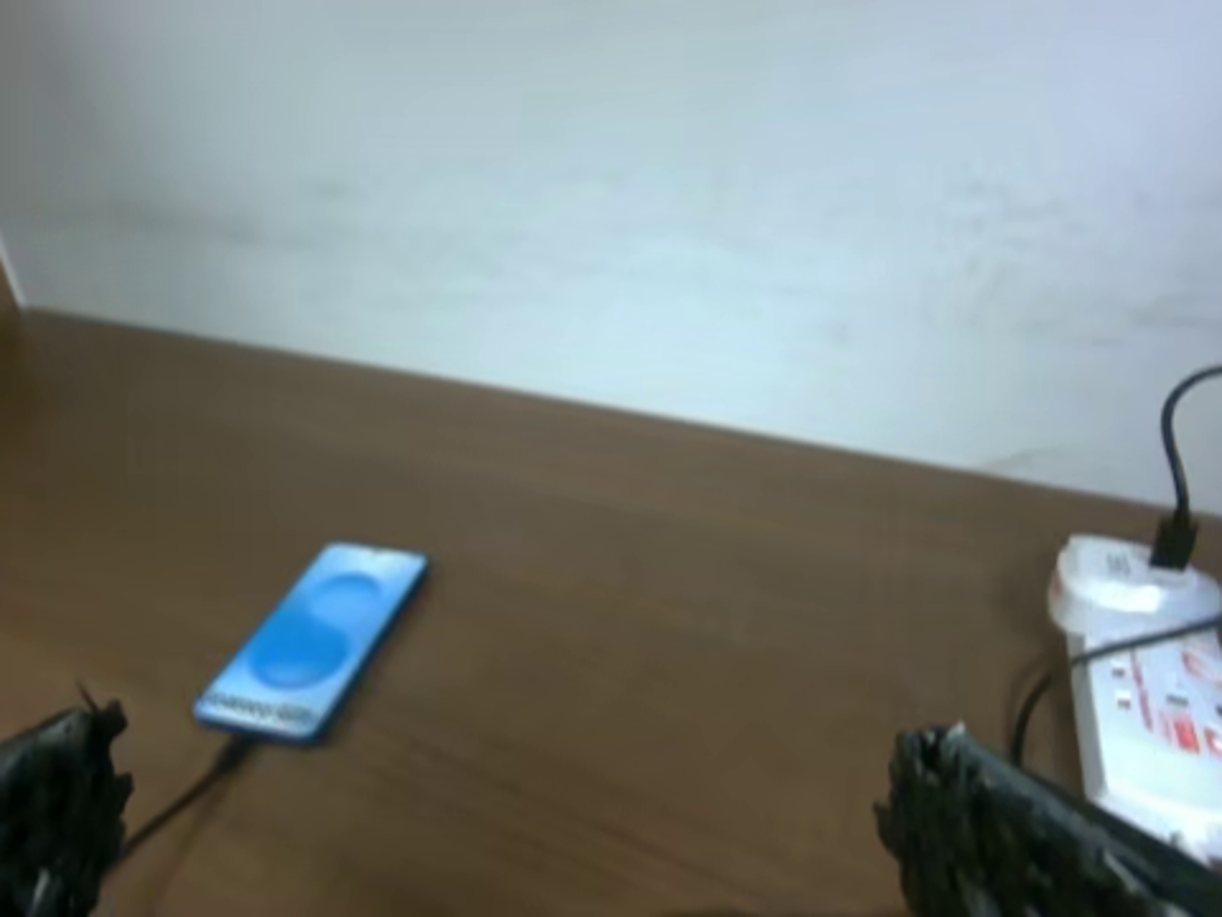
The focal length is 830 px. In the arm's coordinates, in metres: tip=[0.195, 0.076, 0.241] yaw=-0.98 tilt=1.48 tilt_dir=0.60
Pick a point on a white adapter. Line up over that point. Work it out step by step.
White adapter: pixel (1174, 775)
Spot straight below the gripper: below the picture
Offset right in the picture ≈ 0.271 m
Offset up in the picture ≈ 0.177 m
Picture right, in the arm's axes = (cos(yaw), sin(yaw)) = (cos(-0.98), sin(-0.98)) = (0.557, -0.830)
Picture up, in the arm's axes = (-sin(yaw), cos(yaw)) = (0.830, 0.557)
Move = offset right * picture right + offset up * picture up = 0.271 * (0.557, -0.830) + 0.177 * (0.830, 0.557) = (0.298, -0.126) m
New position = tip + move = (0.195, 0.076) + (0.298, -0.126) = (0.493, -0.050) m
Length of the move = sqrt(0.298^2 + (-0.126)^2) = 0.324 m
Lined up before moving (within 0.02 m)? 0.324 >= 0.02, so no
